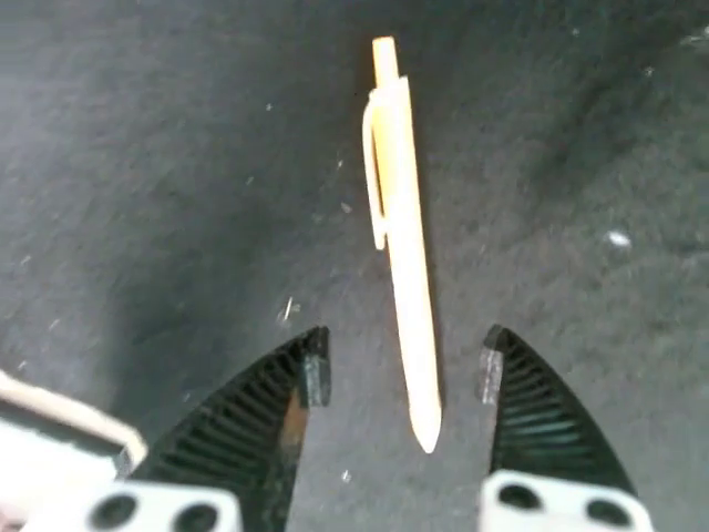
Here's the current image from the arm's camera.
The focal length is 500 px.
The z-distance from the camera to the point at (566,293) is 0.185 m.
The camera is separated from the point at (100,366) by 0.197 m.
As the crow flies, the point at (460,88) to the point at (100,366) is 0.168 m.
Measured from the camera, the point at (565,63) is 0.154 m away.
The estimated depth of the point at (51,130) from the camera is 0.161 m.
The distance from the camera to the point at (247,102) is 0.158 m.
